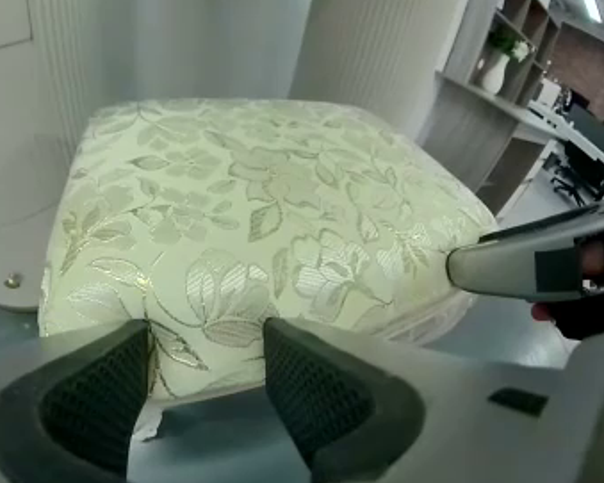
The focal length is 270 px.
<question>Is the distance from the camera to the spot at pixel [200, 350] smaller than the distance from the camera to the spot at pixel [220, 150]?</question>
<answer>yes</answer>
<question>How far back from the lens is the spot at pixel [285, 307] in centimeters? Digits only.</question>
<answer>14</answer>
<question>From this vantage point, how far off is the spot at pixel [127, 24] in centimeters? Digits only.</question>
<answer>47</answer>
<question>Do you think the spot at pixel [318, 293] or the spot at pixel [143, 225] is closer to the camera?</question>
<answer>spot at pixel [143, 225]</answer>
<question>If I'm looking through this camera, how far away is the spot at pixel [207, 202] in centimeters? Digits only.</question>
<answer>13</answer>
